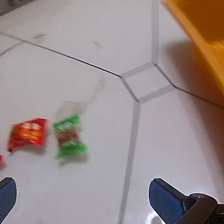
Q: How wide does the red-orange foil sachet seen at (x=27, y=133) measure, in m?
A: I'd say 0.025 m.
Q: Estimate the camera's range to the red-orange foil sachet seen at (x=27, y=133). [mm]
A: I'd estimate 251 mm.
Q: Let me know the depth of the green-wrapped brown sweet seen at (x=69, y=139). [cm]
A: I'd estimate 23.7 cm.
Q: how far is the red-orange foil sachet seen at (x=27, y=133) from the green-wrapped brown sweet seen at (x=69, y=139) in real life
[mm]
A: approx 45 mm
